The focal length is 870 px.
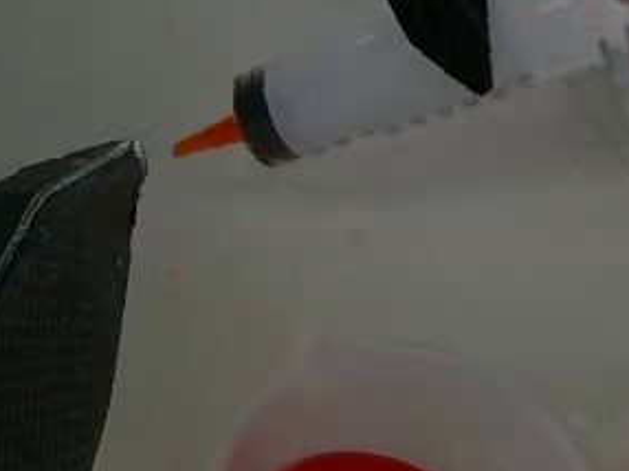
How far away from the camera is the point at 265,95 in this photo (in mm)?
275

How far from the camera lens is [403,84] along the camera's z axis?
0.265 meters

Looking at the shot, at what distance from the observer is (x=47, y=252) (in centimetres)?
7.6

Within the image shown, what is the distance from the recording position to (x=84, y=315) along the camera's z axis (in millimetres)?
83

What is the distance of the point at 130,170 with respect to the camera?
0.100 metres

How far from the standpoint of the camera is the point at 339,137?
27.8 cm

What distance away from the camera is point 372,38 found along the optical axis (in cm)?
26.7

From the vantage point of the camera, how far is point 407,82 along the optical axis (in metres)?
0.264
